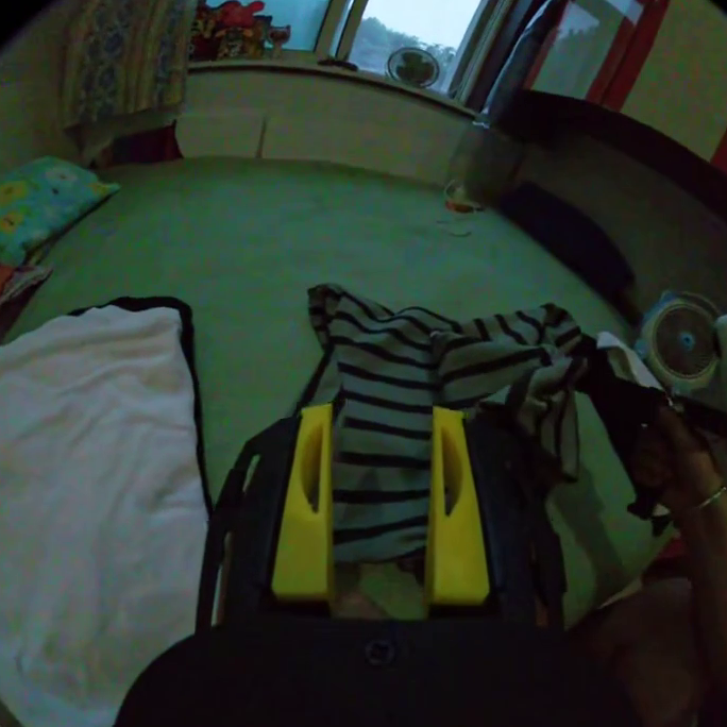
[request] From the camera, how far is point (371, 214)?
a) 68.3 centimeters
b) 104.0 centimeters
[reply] b)
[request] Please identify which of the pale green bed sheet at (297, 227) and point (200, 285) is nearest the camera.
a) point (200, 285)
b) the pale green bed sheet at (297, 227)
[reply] a)
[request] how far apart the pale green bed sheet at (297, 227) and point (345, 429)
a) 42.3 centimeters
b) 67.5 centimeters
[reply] b)
